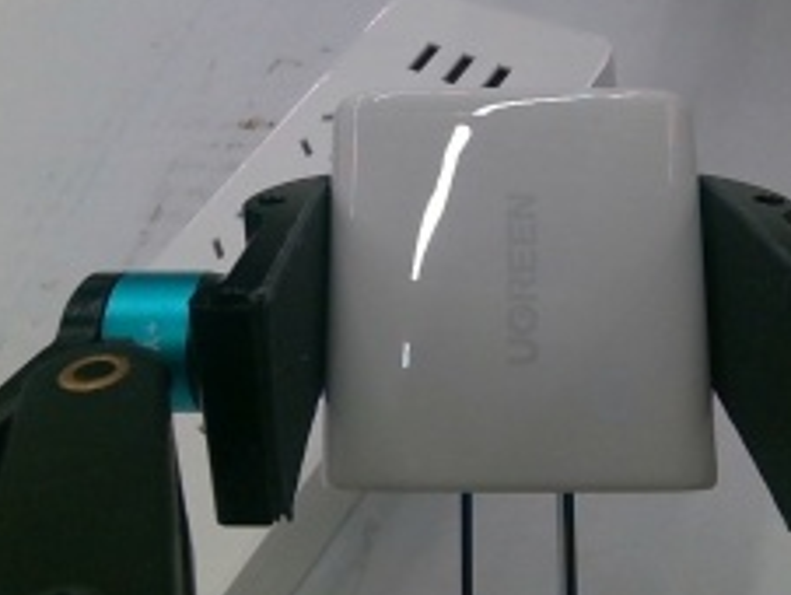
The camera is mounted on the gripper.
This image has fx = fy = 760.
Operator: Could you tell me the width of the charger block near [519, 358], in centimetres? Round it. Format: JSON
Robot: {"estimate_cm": 4}
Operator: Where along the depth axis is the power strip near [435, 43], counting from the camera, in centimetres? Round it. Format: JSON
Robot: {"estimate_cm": 25}
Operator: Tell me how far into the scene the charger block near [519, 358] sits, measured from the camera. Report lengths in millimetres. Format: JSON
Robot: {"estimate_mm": 80}
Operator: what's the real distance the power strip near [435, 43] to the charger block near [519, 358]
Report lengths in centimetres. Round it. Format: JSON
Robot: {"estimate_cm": 19}
